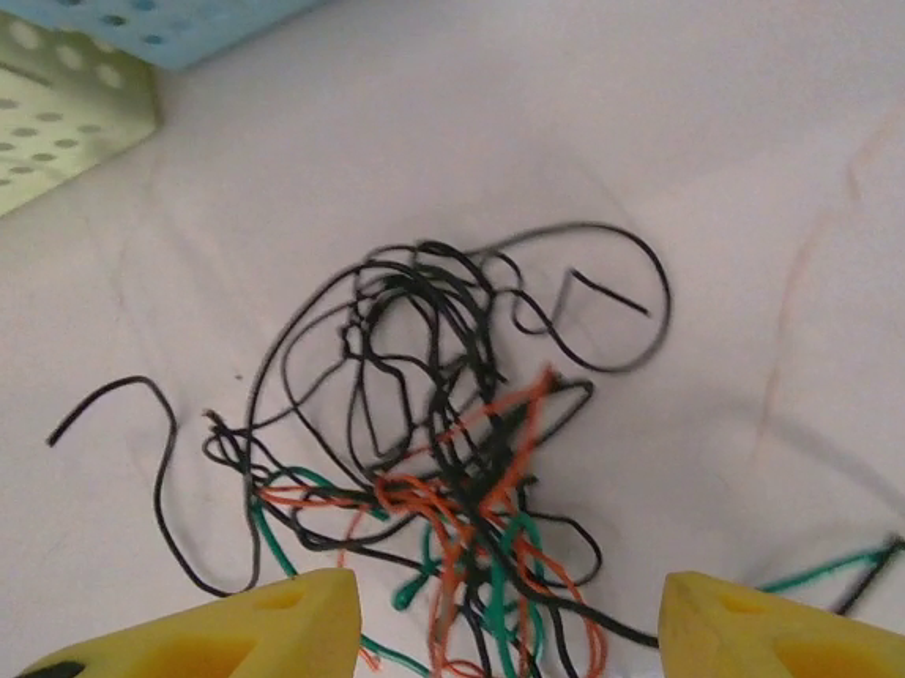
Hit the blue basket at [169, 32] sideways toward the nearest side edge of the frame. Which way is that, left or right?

Left

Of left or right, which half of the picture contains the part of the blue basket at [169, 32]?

Left

